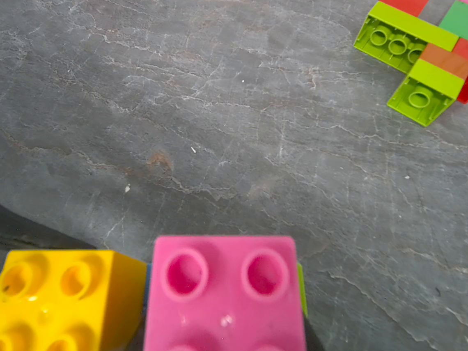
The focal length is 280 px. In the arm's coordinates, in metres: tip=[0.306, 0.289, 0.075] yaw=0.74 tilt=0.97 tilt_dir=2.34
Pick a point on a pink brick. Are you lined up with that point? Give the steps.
Pink brick: at (225, 343)
Where the gripper would land if lowered vertically: (223, 305)
Offset right in the picture: about 0.002 m
Offset up in the picture: about -0.006 m
Picture right, in the arm's axes = (cos(yaw), sin(yaw)) = (cos(0.74), sin(0.74)) = (0.738, 0.674)
Picture up, in the arm's axes = (-sin(yaw), cos(yaw)) = (-0.674, 0.738)
Move = offset right * picture right + offset up * picture up = 0.002 * (0.738, 0.674) + (-0.006) * (-0.674, 0.738) = (0.006, -0.003) m
New position = tip + move = (0.306, 0.289) + (0.006, -0.003) = (0.312, 0.286) m
Length of the move = sqrt(0.006^2 + (-0.003)^2) = 0.007 m
Lined up (within 0.02 m)? 0.007 < 0.02, so yes
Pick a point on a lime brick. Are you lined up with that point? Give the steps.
Lime brick: at (431, 86)
Where the gripper would land if lowered vertically: (223, 305)
Offset right in the picture: about 0.137 m
Offset up in the picture: about 0.122 m
Picture right, in the arm's axes = (cos(yaw), sin(yaw)) = (cos(0.74), sin(0.74)) = (0.738, 0.674)
Picture up, in the arm's axes = (-sin(yaw), cos(yaw)) = (-0.674, 0.738)
Move = offset right * picture right + offset up * picture up = 0.137 * (0.738, 0.674) + 0.122 * (-0.674, 0.738) = (0.019, 0.182) m
New position = tip + move = (0.306, 0.289) + (0.019, 0.182) = (0.325, 0.471) m
Length of the move = sqrt(0.019^2 + 0.182^2) = 0.183 m
Lined up (within 0.02 m)? 0.183 >= 0.02, so no
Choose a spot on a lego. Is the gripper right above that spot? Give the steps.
Lego: at (395, 35)
Where the gripper would land if lowered vertically: (223, 305)
Offset right in the picture: about 0.135 m
Offset up in the picture: about 0.180 m
Picture right, in the arm's axes = (cos(yaw), sin(yaw)) = (cos(0.74), sin(0.74)) = (0.738, 0.674)
Picture up, in the arm's axes = (-sin(yaw), cos(yaw)) = (-0.674, 0.738)
Move = offset right * picture right + offset up * picture up = 0.135 * (0.738, 0.674) + 0.180 * (-0.674, 0.738) = (-0.022, 0.224) m
New position = tip + move = (0.306, 0.289) + (-0.022, 0.224) = (0.284, 0.513) m
Length of the move = sqrt((-0.022)^2 + 0.224^2) = 0.225 m
Lined up (within 0.02 m)? 0.225 >= 0.02, so no
